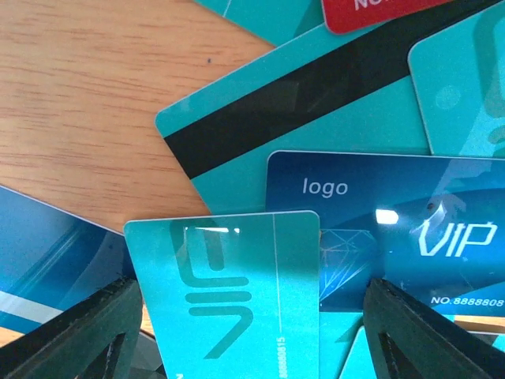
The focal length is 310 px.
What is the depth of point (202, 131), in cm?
7.4
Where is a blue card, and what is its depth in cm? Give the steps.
Pixel: (330, 92)
Edges: (314, 29), (356, 151)
Size in the image = sqrt((356 - 314)^2 + (151 - 29)^2) = 129 px
Physical size ≈ 3.0 cm
Depth = focal length * physical size / size in the image = 310 * 3.0 / 129 = 7.2 cm
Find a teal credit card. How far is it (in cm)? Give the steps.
Pixel: (229, 282)
Edges: (144, 295), (317, 295)
Size in the image = 317 - 144 = 173 px
Physical size ≈ 5.4 cm
Depth = focal length * physical size / size in the image = 310 * 5.4 / 173 = 9.7 cm
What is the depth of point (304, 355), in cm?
10.6
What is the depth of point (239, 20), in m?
0.064
